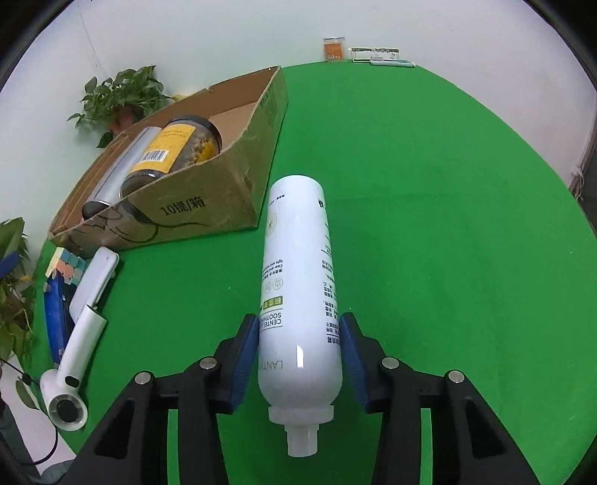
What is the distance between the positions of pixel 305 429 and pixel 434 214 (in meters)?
0.189

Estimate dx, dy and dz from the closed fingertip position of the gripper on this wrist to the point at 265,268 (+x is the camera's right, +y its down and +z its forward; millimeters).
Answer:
(-21, -29, 5)

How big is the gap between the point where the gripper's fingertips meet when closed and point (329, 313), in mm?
23

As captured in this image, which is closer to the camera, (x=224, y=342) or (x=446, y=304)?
(x=224, y=342)

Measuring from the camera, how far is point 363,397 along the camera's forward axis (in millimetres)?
69

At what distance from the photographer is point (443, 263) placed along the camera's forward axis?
150 millimetres

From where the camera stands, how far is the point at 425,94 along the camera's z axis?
1.115 ft

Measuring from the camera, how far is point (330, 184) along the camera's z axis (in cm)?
22.5

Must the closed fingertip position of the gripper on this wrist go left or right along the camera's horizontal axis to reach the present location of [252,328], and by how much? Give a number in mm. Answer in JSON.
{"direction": "left", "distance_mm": 24}

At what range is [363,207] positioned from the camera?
0.196 metres

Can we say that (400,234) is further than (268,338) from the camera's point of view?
Yes

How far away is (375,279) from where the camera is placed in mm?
157

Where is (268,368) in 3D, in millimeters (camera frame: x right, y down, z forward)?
(-14, 53, 98)

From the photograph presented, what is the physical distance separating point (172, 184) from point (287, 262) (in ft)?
0.402

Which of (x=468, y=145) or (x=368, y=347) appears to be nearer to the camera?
(x=368, y=347)

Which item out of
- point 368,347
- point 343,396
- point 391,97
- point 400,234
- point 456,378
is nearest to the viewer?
point 456,378

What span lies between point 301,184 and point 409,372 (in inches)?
5.32

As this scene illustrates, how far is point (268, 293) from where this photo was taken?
0.398 ft

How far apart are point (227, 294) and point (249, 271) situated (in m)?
0.028

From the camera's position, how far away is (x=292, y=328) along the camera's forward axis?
10.5 centimetres

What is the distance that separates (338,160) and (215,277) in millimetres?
184

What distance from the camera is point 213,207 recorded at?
0.628 ft

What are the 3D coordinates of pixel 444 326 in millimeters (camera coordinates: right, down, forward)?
(97, 47, 126)

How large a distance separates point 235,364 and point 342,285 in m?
0.101

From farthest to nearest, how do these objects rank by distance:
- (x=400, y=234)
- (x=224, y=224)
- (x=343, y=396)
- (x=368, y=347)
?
1. (x=224, y=224)
2. (x=400, y=234)
3. (x=343, y=396)
4. (x=368, y=347)

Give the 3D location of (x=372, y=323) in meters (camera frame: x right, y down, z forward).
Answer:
(0.049, 0.044, 0.141)

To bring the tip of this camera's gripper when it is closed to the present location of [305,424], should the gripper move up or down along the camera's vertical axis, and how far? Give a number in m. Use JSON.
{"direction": "down", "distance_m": 0.043}
